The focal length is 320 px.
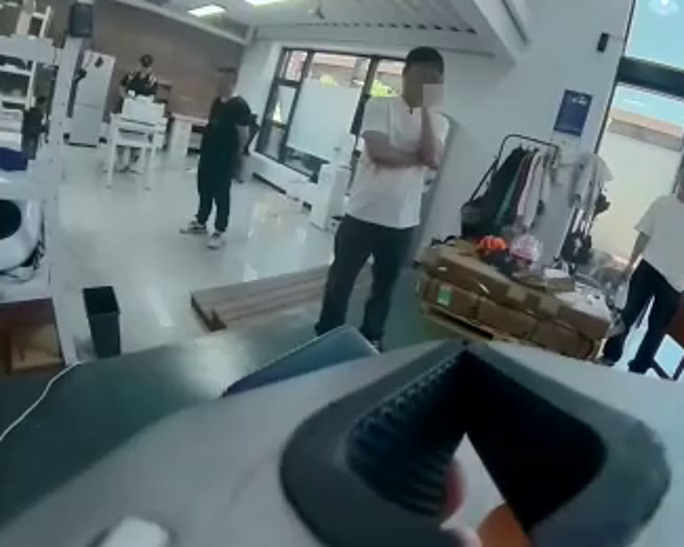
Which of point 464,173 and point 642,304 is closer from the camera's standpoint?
point 642,304

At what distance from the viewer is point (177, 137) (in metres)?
5.432

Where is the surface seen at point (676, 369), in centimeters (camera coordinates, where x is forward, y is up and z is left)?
(129.9, -77.1, -193.6)

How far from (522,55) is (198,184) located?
11.158 ft

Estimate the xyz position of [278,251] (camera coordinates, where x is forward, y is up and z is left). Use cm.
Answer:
(318.2, 19.9, 59.9)

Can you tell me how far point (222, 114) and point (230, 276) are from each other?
134.2 centimetres

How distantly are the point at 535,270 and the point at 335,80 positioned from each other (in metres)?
4.037

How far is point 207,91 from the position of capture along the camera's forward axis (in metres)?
5.260

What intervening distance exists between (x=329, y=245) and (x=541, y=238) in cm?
219.8

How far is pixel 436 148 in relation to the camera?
121.7 centimetres

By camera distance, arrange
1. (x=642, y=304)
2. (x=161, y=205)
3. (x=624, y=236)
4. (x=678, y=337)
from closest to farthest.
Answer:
1. (x=678, y=337)
2. (x=642, y=304)
3. (x=624, y=236)
4. (x=161, y=205)

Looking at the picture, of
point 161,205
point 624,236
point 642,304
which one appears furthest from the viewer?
point 161,205

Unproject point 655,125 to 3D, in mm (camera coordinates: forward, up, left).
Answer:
(1746, 1253, -2824)

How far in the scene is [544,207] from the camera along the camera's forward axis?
91.16 inches

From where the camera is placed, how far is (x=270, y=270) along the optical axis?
2.835 m

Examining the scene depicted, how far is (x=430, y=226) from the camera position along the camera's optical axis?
11.329ft

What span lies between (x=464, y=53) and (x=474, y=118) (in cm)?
78.9

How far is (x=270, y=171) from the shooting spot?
5.337m

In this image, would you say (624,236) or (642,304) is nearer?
(642,304)

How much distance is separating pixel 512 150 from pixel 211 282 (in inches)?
103.84

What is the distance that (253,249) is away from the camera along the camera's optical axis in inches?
121.75

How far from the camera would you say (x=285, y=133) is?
5208 mm

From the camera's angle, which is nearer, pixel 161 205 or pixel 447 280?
pixel 447 280
